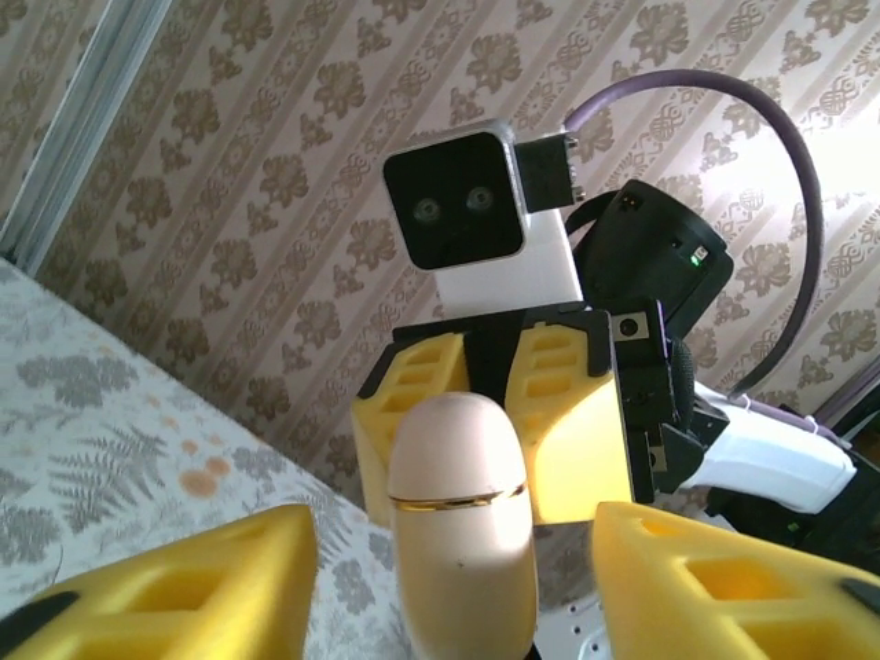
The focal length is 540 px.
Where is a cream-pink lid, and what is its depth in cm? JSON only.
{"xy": [457, 446], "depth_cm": 8.2}
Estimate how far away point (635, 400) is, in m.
0.178
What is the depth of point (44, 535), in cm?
43.3
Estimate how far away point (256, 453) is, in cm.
68.4
